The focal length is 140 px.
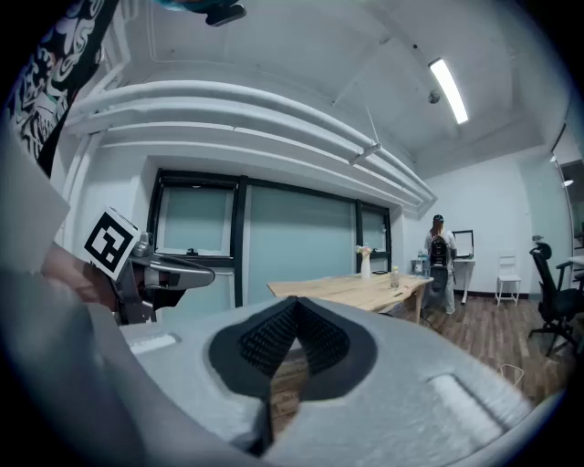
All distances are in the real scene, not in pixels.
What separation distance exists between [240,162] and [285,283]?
115.5cm

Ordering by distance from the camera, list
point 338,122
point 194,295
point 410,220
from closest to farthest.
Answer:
point 338,122 → point 194,295 → point 410,220

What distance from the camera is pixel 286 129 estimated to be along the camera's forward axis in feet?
3.26

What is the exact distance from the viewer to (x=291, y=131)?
3.319 ft

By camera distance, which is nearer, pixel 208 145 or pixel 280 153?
pixel 208 145

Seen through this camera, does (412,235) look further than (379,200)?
Yes

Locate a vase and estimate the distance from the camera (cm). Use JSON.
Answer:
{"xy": [365, 265], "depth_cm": 127.7}

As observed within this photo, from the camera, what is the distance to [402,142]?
2.29 meters

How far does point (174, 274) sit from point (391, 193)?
2819 millimetres

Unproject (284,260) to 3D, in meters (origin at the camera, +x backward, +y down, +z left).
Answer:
(-1.578, 0.347, 0.114)

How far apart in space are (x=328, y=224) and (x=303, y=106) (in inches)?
55.78

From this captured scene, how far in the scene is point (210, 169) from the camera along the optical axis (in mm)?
1189

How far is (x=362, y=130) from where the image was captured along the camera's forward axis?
1.83 meters

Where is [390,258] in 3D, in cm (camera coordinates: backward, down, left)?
(-233.3, 54.3, -186.5)

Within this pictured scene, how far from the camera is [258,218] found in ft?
4.94

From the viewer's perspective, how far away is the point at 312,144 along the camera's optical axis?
45.91 inches

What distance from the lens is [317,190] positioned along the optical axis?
1771 mm

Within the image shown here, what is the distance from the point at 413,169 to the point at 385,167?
2193 millimetres
